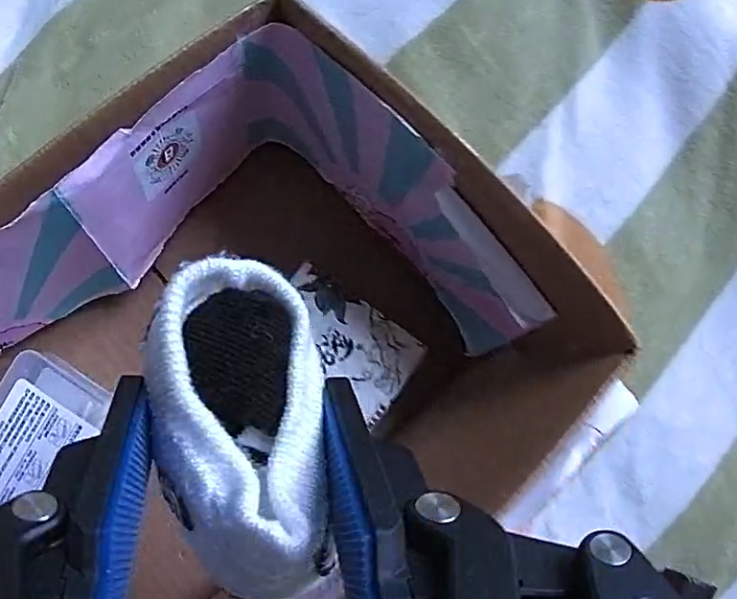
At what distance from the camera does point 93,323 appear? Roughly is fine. about 236 millimeters
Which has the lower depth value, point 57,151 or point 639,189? point 57,151
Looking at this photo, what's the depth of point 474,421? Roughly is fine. about 208 millimeters
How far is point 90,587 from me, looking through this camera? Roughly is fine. about 62 millimeters
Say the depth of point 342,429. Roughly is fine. about 100 millimeters
